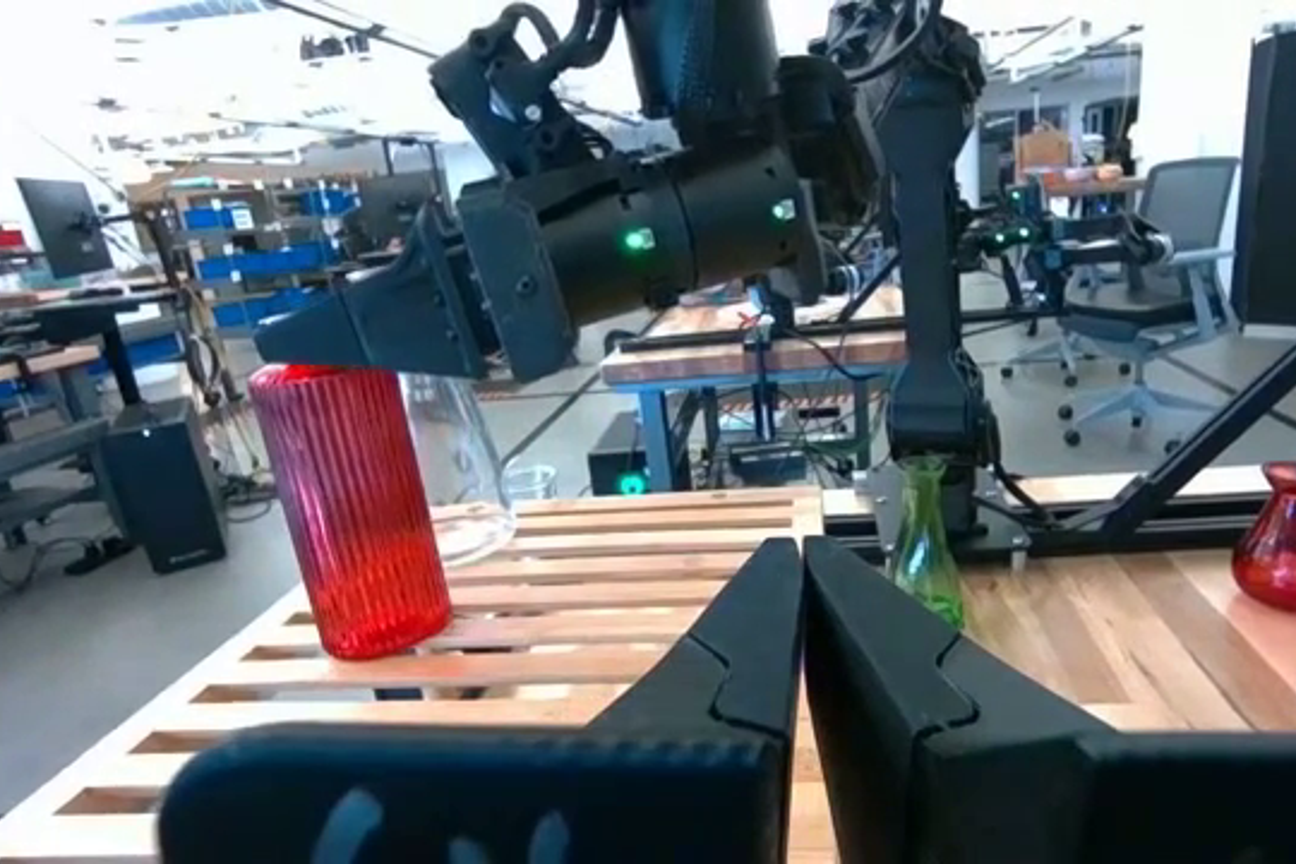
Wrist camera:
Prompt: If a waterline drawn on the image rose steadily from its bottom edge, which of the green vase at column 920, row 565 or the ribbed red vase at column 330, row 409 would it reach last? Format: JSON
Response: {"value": "the ribbed red vase"}

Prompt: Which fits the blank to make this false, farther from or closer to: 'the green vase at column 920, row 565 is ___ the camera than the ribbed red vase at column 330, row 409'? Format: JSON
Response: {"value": "closer to"}

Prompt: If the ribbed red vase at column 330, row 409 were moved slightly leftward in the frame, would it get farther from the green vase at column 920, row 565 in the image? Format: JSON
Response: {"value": "yes"}

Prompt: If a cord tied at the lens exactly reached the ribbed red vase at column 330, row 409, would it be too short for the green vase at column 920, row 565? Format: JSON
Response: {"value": "yes"}

